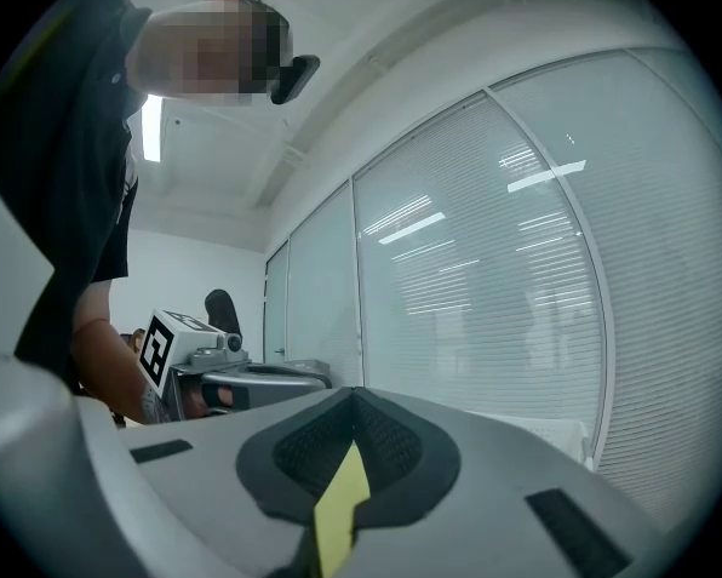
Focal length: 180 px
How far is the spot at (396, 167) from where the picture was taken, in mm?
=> About 1034 mm from the camera.
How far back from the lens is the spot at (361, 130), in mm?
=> Close to 1329 mm.
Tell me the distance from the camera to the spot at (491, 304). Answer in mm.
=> Approximately 625 mm.
